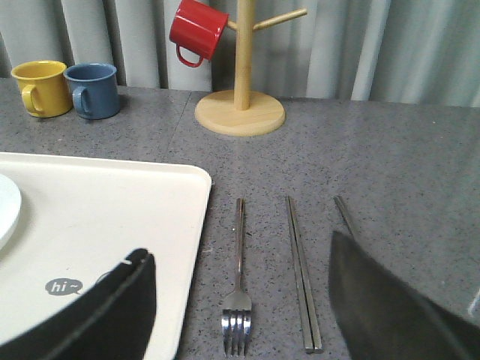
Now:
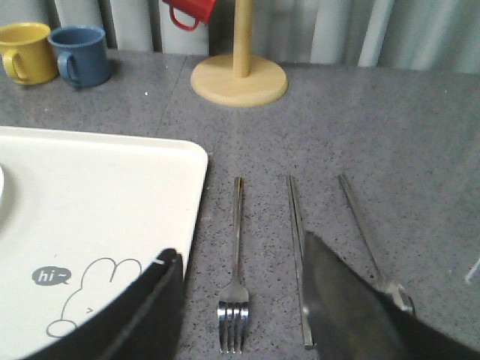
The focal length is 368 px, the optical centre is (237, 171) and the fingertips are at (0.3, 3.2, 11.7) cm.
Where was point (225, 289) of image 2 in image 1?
[229, 299]
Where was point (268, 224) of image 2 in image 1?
[269, 240]
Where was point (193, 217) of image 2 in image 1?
[198, 234]
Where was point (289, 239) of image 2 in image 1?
[289, 254]
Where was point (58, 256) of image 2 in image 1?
[71, 269]
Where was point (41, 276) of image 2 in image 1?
[54, 287]
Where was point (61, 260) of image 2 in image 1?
[73, 273]
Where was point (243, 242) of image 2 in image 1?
[246, 257]
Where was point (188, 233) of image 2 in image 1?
[193, 248]
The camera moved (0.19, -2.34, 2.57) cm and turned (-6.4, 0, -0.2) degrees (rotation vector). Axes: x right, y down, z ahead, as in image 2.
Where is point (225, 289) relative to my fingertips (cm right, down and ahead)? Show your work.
Same point in image 1: (229, 299)
Lens distortion: small
Without the rotation = (229, 299) rotated by (6.4, 0, 0.2) degrees = (229, 254)
Shift in y = 254 - 289 = -35 px
Pixels from centre = 254 - 171 = 83 px
Depth = (focal length · move down - pixels from centre · move ahead) / shift = (368 · (-2.34) - 83 · 2.57) / (-35) = (-861.12 - 213.31) / (-35) = -1074.43 / (-35) = 30.7 cm
Right of the camera = (x - centre x) · depth / focal length = (225 - 237) · 30.7 / 368 = -1.0 cm
Down from the camera = (y - centre y) · depth / focal length = (289 - 171) · 30.7 / 368 = 9.8 cm
Offset = (right, down, depth) - fingertips = (-1.0, 9.8, 30.7) - (0.3, 3.2, 11.7) = (-1.3, 6.6, 19.0) cm
Between the fingers? no
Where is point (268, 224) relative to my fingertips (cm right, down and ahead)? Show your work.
Same point in image 1: (269, 240)
Lens distortion: small
Without the rotation = (269, 240) rotated by (6.4, 0, 0.2) degrees = (268, 198)
Shift in y = 198 - 224 = -26 px
Pixels from centre = 198 - 171 = 27 px
Depth = (focal length · move down - pixels from centre · move ahead) / shift = (368 · (-2.34) - 27 · 2.57) / (-26) = (-861.12 - 69.39) / (-26) = -930.51 / (-26) = 35.8 cm
Right of the camera = (x - centre x) · depth / focal length = (268 - 237) · 35.8 / 368 = 3.0 cm
Down from the camera = (y - centre y) · depth / focal length = (224 - 171) · 35.8 / 368 = 5.2 cm
Offset = (right, down, depth) - fingertips = (3.0, 5.2, 35.8) - (0.3, 3.2, 11.7) = (2.7, 2.0, 24.1) cm
Between the fingers? no
